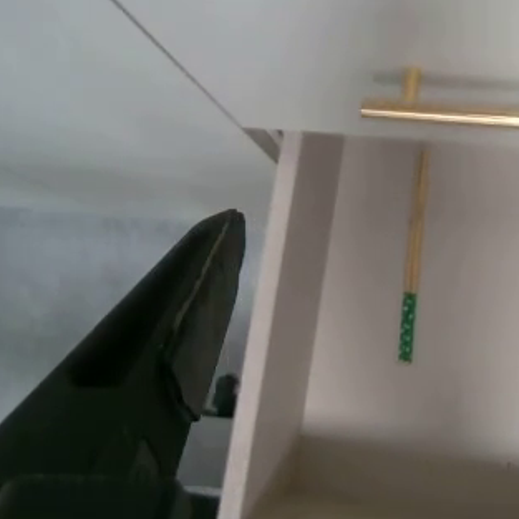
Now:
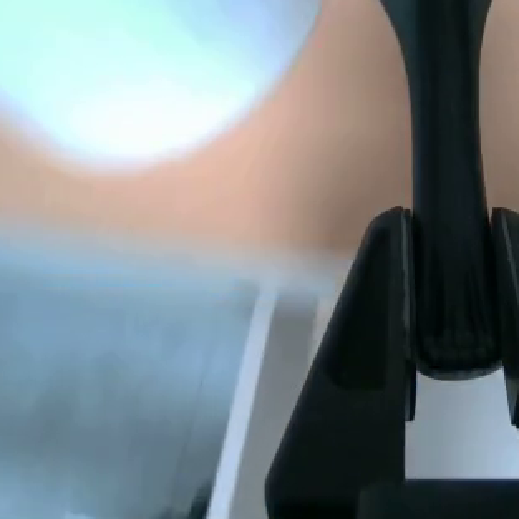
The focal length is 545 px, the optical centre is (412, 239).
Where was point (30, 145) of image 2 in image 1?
out of view
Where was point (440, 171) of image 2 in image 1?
moved
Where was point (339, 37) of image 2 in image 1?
out of view
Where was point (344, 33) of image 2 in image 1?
out of view
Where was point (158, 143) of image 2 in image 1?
out of view
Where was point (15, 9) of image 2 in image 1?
out of view
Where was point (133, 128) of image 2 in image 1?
out of view
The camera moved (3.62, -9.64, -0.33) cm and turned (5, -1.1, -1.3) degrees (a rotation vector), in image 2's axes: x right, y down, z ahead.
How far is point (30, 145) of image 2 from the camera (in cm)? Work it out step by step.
In image 1: out of view, so can't triangulate
Depth by eye ≈ 24.5 cm
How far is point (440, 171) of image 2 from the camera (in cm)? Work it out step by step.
In image 1: it moved, so can't triangulate
Depth by eye ≈ 14.1 cm
